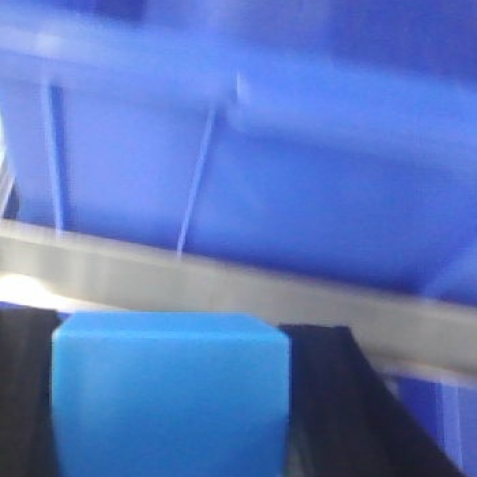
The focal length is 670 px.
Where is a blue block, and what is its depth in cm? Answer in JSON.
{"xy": [166, 443], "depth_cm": 9.4}
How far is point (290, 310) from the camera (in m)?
0.37
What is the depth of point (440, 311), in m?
0.38
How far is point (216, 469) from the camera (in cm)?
9.5
